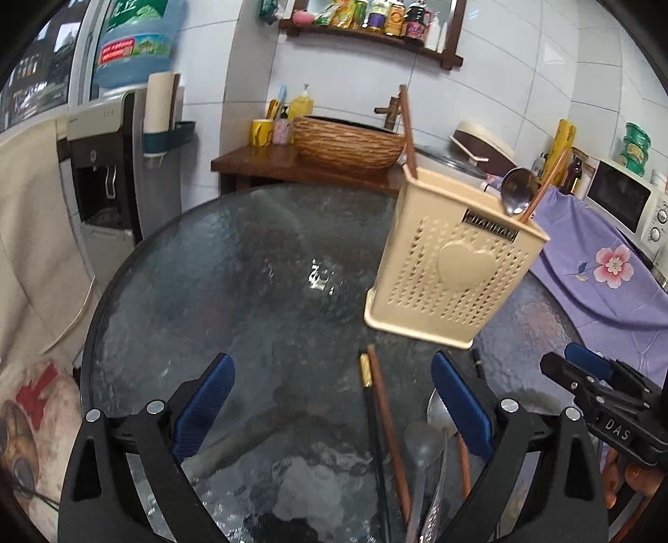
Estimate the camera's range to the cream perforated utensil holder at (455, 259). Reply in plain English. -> It's 19.7 centimetres away.
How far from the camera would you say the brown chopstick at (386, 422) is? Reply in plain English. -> I'd estimate 18.0 centimetres.
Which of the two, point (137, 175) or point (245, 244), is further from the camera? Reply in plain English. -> Point (137, 175), I'd say.
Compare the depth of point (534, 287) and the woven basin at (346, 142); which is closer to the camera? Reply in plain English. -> Pretty sure it's point (534, 287).
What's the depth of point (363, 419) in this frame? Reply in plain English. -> About 18.4 centimetres.
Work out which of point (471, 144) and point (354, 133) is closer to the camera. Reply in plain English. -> Point (354, 133), I think.
